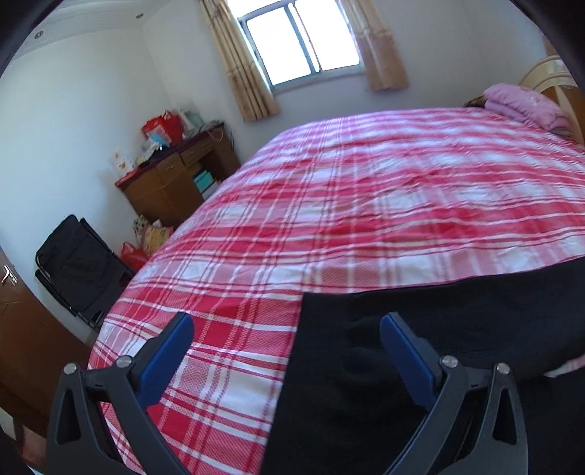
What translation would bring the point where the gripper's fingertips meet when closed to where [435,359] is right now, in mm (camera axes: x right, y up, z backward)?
(59, -9, 65)

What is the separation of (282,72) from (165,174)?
1.502 m

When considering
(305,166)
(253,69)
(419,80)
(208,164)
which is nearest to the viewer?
(305,166)

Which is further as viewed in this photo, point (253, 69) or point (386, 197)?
point (253, 69)

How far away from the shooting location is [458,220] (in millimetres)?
256

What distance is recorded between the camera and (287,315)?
240mm

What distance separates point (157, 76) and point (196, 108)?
75.5 cm

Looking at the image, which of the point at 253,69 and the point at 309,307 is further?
the point at 253,69

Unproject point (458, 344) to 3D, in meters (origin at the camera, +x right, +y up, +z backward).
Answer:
(0.152, -0.084, -0.139)

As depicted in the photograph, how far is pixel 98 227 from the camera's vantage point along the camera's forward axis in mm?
1347

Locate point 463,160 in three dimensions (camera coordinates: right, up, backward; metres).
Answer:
(0.425, 0.211, -0.376)

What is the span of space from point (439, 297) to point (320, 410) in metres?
0.159

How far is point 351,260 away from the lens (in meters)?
0.273

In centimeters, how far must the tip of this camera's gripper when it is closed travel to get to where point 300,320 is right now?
10.4

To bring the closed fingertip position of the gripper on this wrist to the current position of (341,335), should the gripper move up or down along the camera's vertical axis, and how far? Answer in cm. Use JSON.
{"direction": "down", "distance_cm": 4.7}

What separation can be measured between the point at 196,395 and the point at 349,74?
2290 mm

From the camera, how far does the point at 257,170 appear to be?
0.656 m

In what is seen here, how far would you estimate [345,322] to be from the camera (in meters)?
0.205

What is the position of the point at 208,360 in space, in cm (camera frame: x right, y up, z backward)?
(-8.2, -11.9, -20.7)

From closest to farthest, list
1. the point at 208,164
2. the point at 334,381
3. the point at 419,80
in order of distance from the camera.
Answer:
1. the point at 334,381
2. the point at 419,80
3. the point at 208,164

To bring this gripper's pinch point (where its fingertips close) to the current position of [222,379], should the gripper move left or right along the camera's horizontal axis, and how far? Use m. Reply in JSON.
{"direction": "left", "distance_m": 0.063}

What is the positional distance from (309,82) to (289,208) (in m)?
1.950

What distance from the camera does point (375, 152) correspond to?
1.759ft

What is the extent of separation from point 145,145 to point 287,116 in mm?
1441

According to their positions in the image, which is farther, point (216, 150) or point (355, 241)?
point (216, 150)

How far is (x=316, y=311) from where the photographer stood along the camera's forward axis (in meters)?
0.228

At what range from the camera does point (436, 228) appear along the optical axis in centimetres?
26.2
